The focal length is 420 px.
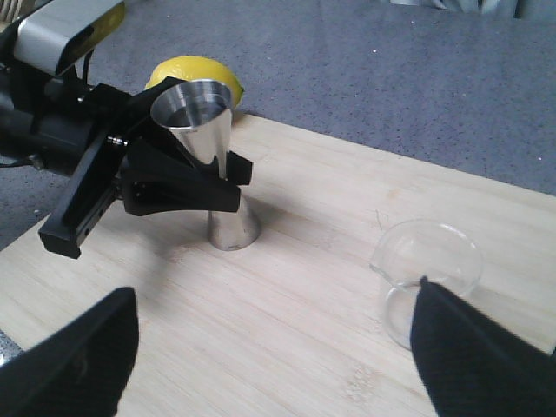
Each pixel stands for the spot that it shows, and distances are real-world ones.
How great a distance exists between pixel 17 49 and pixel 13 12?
54.9 centimetres

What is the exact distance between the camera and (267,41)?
0.588 metres

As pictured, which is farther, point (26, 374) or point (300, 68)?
point (300, 68)

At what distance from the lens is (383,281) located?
0.274m

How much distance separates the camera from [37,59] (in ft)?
0.718

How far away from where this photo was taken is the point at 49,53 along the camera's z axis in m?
0.216

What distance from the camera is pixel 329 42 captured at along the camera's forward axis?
22.03 inches

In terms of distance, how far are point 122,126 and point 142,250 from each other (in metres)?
0.101

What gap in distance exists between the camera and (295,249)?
0.302m

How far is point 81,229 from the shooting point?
23.4cm

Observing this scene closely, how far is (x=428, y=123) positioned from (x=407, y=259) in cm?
18.1

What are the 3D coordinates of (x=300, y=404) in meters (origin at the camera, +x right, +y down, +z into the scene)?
(0.010, 0.109, 0.228)

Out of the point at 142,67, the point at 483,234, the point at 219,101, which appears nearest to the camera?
the point at 219,101

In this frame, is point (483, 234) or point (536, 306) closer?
point (536, 306)

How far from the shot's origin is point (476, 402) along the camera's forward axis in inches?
3.43

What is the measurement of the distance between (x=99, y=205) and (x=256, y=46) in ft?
1.311

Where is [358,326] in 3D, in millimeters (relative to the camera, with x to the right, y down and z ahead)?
(46, 76, 254)
